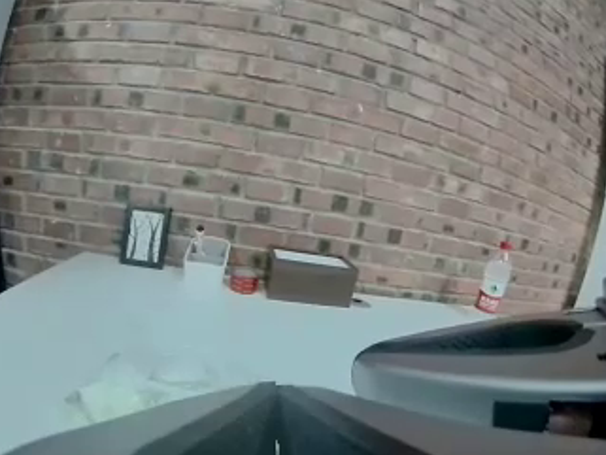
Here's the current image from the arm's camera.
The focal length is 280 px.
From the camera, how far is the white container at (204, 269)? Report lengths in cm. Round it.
About 59 cm
